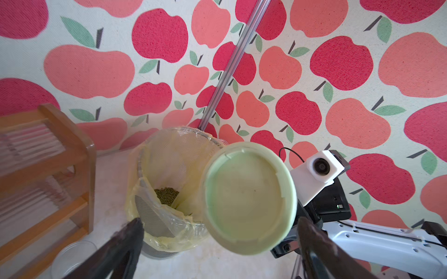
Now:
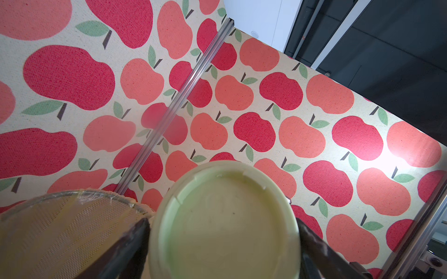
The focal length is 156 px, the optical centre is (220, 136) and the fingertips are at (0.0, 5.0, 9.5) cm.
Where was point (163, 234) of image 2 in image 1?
[211, 172]
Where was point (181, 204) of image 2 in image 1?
[229, 159]
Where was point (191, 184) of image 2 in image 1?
[238, 152]
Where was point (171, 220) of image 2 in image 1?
[219, 165]
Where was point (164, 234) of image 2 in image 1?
[212, 172]
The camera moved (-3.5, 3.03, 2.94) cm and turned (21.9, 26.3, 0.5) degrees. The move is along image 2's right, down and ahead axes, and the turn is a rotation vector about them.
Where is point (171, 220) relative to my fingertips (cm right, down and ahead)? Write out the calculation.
In image 1: (219, 165)
Lens distortion: small
With the camera's turn undone = (219, 165) rotated by (-21.9, -26.3, -0.5) degrees = (134, 246)
Disparity in x = 134 − 171 = -37 px
Pixels from centre = 134 − 220 = -86 px
Depth = (focal length × move right − pixels from centre × move ahead) ÷ disparity = (156 × (-3.5) − (-86) × 2.94) ÷ (-37) = (-546 − (-252.84)) ÷ (-37) = -293.16 ÷ (-37) = 7.9 cm
Right of the camera ≈ -2.5 cm
Down from the camera ≈ 4.0 cm
Offset = (right, down, depth) − fingertips = (-2.5, 4.0, 7.9) − (0.0, 5.0, 9.5) = (-2.5, -1.0, -1.6) cm
Is that point where the fingertips would close? maybe
